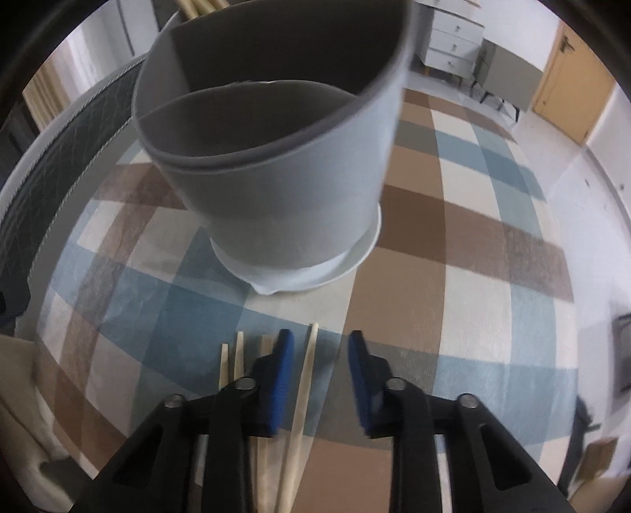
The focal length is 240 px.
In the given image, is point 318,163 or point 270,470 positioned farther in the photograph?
point 270,470

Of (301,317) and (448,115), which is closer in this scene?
(301,317)

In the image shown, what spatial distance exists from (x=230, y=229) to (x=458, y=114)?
0.36 m

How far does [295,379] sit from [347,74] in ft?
0.51

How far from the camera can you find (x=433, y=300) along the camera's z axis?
148 mm

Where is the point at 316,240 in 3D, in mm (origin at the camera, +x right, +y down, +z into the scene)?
(-2, -14, 101)

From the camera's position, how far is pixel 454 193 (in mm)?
188

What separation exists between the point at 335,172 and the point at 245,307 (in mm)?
108

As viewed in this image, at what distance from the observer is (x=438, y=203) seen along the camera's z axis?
182 millimetres

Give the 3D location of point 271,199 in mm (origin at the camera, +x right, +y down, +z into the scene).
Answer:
(-15, -23, 71)

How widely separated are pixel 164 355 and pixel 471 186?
11.59 inches

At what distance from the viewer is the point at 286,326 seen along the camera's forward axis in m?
0.14

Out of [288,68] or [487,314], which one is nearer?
[288,68]

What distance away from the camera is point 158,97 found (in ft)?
0.21

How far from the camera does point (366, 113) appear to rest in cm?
5.2

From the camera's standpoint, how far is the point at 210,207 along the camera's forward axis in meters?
0.08

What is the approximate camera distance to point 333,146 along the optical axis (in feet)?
0.19

